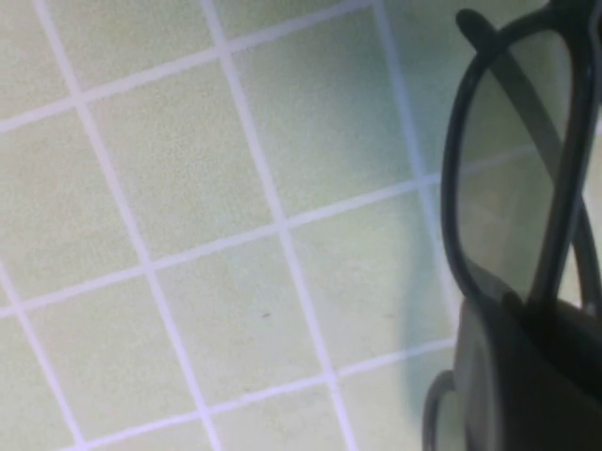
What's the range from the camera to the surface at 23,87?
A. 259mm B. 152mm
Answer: B. 152mm
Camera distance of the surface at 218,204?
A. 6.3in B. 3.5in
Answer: A. 6.3in
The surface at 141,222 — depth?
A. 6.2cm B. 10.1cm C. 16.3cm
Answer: C. 16.3cm
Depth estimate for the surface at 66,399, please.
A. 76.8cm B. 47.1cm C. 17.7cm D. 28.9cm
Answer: C. 17.7cm
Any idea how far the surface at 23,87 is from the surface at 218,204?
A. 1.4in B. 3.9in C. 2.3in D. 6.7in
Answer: C. 2.3in
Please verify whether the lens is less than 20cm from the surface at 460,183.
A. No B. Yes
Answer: B. Yes
